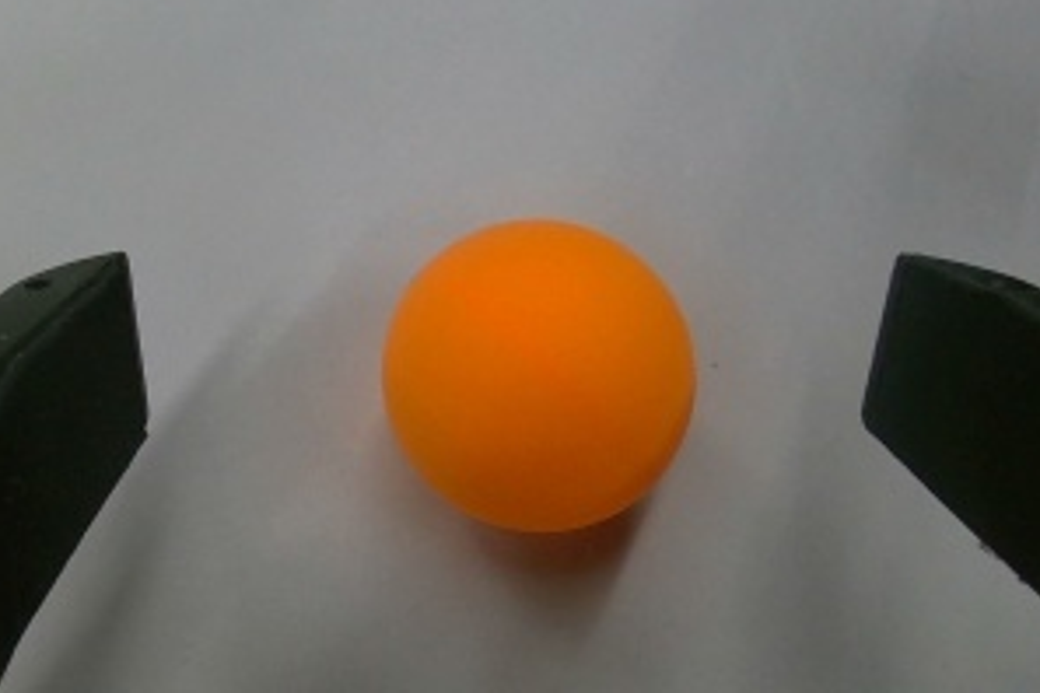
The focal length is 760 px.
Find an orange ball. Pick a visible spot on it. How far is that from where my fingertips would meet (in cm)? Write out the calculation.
Where the fingertips would meet: pixel (492, 316), depth ~ 11.2 cm
Orange ball: pixel (541, 376), depth ~ 8.3 cm
Ahead = object depth - fingertip depth = 8.3 - 11.2 = -2.9 cm
Right of the fingertips ~ 0.2 cm
Down from the fingertips ~ 0.5 cm
Total distance = sqrt(ahead**2 + right**2 + down**2) = sqrt((-2.9)**2 + 0.2**2 + 0.5**2) = 2.9 cm
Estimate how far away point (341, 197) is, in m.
0.134
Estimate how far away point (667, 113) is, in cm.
15.3
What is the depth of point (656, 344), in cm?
8.6
